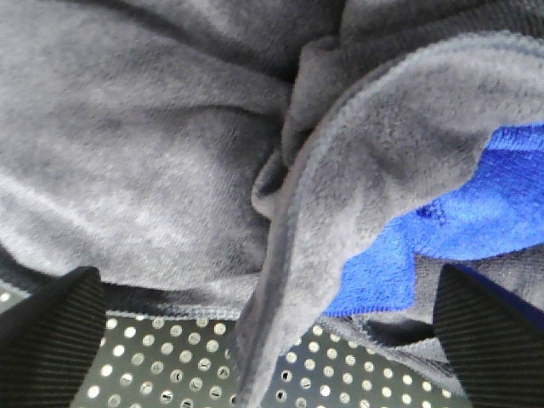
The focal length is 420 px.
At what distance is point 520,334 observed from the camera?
86mm

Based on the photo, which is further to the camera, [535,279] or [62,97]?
[535,279]

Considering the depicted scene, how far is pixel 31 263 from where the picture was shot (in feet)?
0.589

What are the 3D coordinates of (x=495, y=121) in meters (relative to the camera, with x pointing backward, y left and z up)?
(-0.121, -0.064, 0.018)

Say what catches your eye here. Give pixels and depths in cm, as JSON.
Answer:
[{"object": "blue cloth", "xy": [476, 221], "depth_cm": 15.8}, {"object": "dark charcoal towel", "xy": [170, 153], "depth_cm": 14.8}]

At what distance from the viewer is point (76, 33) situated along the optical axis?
0.123 meters

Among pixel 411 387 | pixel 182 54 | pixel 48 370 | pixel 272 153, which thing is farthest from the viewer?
pixel 411 387

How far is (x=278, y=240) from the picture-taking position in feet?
0.336

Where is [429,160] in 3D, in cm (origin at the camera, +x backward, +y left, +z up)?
(-13.0, -4.9, 0.8)

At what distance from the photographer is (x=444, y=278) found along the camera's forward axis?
0.384ft

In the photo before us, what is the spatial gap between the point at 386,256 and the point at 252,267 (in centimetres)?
5.6

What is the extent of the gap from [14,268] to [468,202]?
0.614 feet

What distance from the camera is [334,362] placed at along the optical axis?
0.224 m

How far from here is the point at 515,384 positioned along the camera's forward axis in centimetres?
8.7

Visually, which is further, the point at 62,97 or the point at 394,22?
the point at 62,97

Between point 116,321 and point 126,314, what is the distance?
22mm

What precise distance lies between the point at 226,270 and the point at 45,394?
93 mm

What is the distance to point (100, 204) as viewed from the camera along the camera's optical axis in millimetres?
160
